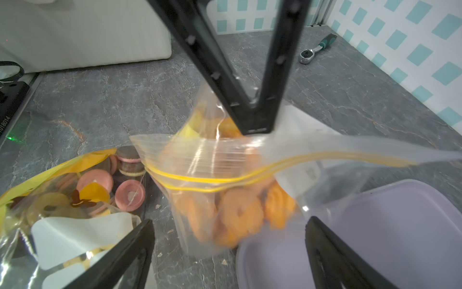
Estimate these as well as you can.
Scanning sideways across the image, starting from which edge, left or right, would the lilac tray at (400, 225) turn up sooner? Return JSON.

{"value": "right"}

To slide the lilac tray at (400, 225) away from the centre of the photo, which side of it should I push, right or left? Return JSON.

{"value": "left"}

